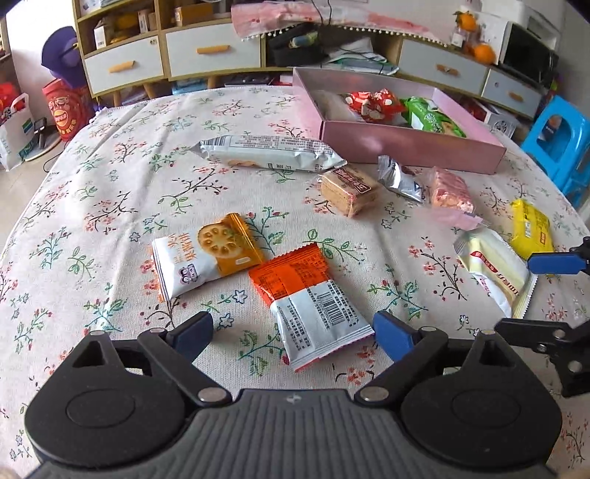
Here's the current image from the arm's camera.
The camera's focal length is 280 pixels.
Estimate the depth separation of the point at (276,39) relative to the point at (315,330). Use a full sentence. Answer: Taking the point at (315,330) as the reference, the point at (276,39) is farther away by 0.629 metres.
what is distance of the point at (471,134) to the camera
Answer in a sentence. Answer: The distance from the camera to the point at (471,134) comes out to 0.310 metres.
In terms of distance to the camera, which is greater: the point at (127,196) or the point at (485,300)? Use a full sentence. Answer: As for the point at (127,196) and the point at (485,300), the farther away is the point at (127,196).
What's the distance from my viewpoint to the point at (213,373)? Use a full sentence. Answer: From where the picture was taken, the point at (213,373) is about 0.136 metres away.
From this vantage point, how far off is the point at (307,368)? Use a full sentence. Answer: Relative to the camera, the point at (307,368) sits at a depth of 0.140 metres.
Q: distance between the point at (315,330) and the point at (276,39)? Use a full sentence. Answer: Going straight from the point at (315,330) to the point at (276,39) covers 1.025 metres.
